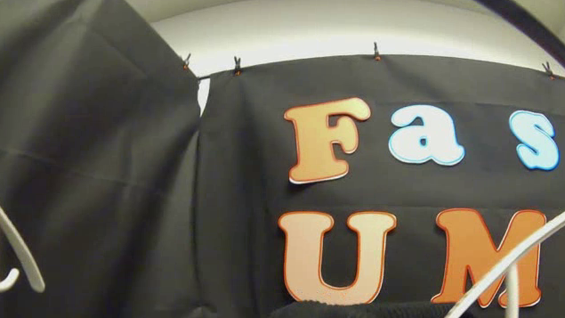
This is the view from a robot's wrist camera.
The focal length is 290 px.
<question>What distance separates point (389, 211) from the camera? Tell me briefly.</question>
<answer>Seen from the camera, point (389, 211) lies at a depth of 70.7 cm.</answer>
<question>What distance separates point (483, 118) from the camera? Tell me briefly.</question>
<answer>Seen from the camera, point (483, 118) lies at a depth of 74.6 cm.</answer>
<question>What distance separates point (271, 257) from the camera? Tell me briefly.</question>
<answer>Seen from the camera, point (271, 257) lies at a depth of 79.0 cm.</answer>
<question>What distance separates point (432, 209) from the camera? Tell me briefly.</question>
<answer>Seen from the camera, point (432, 209) lies at a depth of 66.5 cm.</answer>
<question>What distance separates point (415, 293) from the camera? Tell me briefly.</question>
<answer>Seen from the camera, point (415, 293) lies at a depth of 58.1 cm.</answer>
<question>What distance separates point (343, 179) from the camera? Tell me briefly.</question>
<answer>Seen from the camera, point (343, 179) lies at a depth of 80.9 cm.</answer>
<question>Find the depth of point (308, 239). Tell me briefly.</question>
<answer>Point (308, 239) is at a depth of 75.2 cm.</answer>
